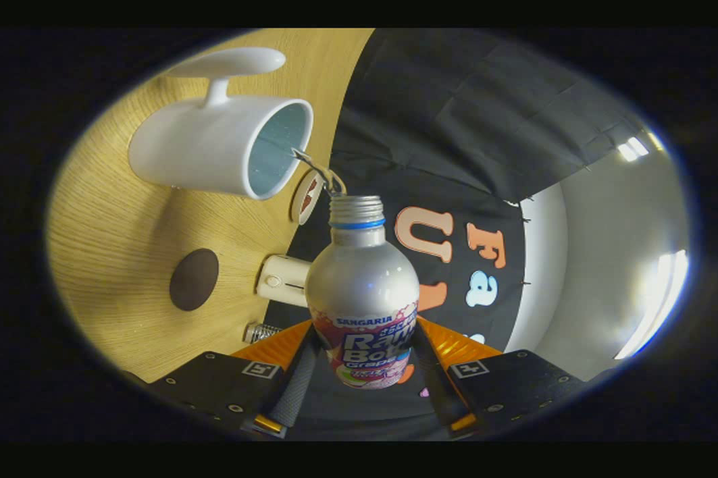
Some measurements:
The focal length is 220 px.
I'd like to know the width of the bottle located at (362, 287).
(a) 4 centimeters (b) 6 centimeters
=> b
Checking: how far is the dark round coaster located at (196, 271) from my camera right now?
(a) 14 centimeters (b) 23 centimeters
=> b
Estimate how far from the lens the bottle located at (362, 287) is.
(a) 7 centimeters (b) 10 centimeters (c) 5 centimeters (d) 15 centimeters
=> b
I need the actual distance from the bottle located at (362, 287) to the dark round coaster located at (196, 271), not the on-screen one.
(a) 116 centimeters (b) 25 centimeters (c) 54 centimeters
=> b
